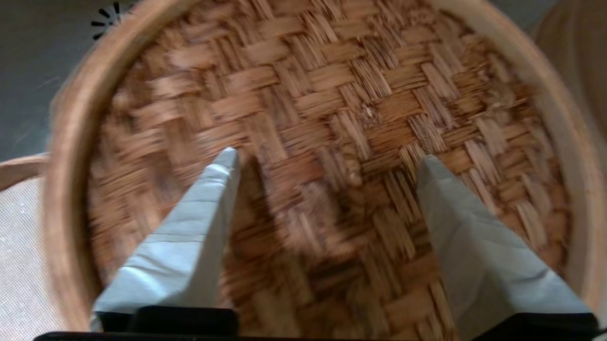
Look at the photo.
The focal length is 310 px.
What's the camera's distance to point [159, 140]? (in cm) Just the number. 15
Estimate how far from the lens the lid at [332, 81] is. (in cm) Just the number. 16
What's the z-distance of point [356, 278] from the camera? (in cm) Just the number. 14
the depth at point [231, 29]? (in cm) Just the number. 17
In this picture, how far from the camera is point [271, 117]? (in cm) Just the number. 15
Is point [403, 216] more than 40 cm from where the picture was taken? no
